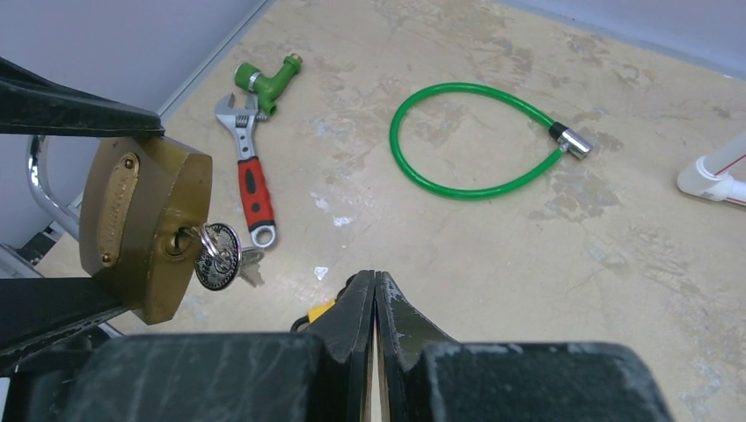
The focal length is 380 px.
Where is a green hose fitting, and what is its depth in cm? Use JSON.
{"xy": [267, 87], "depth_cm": 55.4}
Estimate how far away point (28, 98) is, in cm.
8.7
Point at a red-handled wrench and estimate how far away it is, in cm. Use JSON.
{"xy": [239, 119], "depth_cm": 54.6}
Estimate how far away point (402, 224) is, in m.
0.48
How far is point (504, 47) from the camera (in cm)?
58.6
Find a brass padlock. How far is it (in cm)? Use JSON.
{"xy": [149, 185], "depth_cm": 11.5}
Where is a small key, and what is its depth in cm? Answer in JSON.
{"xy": [218, 261], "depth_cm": 11.6}
